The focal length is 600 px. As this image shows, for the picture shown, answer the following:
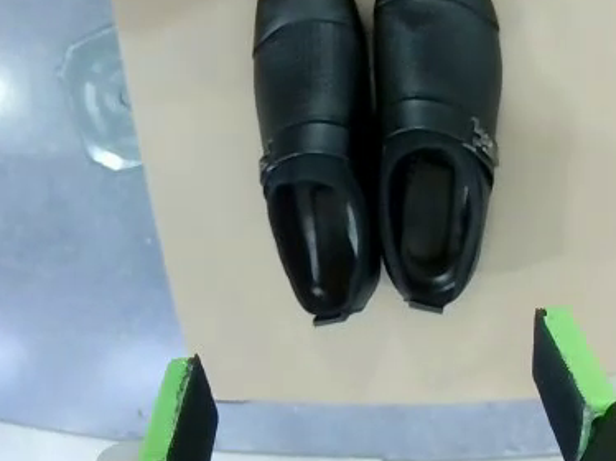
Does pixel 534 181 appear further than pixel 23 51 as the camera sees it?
No

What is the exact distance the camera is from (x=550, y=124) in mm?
423

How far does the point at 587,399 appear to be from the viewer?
101mm

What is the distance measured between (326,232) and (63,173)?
137.4 centimetres

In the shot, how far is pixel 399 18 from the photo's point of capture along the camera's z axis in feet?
1.23

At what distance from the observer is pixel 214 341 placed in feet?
1.81

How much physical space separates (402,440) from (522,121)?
56.93 inches

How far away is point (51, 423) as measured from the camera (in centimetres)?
195.0

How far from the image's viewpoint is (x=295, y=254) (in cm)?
40.4

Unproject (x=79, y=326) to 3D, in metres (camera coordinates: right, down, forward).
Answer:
(-0.702, 0.306, 1.750)

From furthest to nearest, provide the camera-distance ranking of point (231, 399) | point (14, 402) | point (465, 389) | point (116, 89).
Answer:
point (14, 402), point (116, 89), point (231, 399), point (465, 389)

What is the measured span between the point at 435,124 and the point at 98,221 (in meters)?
1.41

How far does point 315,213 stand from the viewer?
390mm

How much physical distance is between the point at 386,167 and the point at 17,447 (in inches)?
88.52

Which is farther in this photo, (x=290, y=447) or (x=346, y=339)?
(x=290, y=447)

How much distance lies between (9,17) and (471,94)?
150.3cm

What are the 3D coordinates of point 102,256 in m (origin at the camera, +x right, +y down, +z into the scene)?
(-0.581, 0.077, 1.633)

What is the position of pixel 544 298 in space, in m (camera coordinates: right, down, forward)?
(0.197, 0.058, 0.471)

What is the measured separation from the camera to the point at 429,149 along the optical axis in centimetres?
35.5

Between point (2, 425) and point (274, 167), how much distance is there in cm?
216.6

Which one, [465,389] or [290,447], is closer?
[465,389]

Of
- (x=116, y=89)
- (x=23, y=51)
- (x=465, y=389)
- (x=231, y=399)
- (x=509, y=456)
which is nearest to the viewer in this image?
(x=465, y=389)

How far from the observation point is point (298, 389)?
1.800 ft
